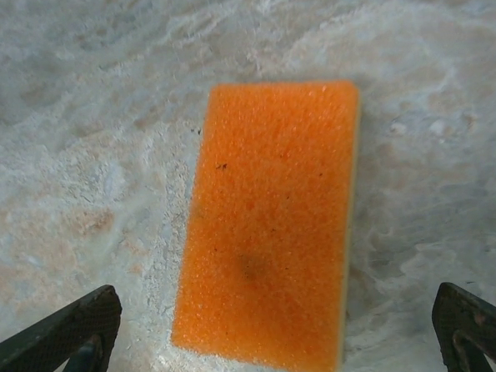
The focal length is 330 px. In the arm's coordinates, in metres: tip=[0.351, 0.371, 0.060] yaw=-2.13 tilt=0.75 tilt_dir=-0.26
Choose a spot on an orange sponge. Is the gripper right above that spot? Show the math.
Orange sponge: at (270, 225)
Where the gripper would land: (297, 295)
Gap right in the picture ~ -0.011 m
Gap up in the picture ~ 0.026 m
Picture right, in the arm's axes = (cos(yaw), sin(yaw)) = (cos(-2.13), sin(-2.13)) = (-0.531, -0.848)
Picture up, in the arm's axes = (-sin(yaw), cos(yaw)) = (0.848, -0.531)
Move = gap right * picture right + gap up * picture up = -0.011 * (-0.531, -0.848) + 0.026 * (0.848, -0.531) = (0.028, -0.004) m
Goal = tip + move = (0.351, 0.371) + (0.028, -0.004) = (0.379, 0.367) m
Length of the move = sqrt(0.028**2 + (-0.004)**2) = 0.028 m
Lined up (within 0.02 m)? 0.028 >= 0.02, so no
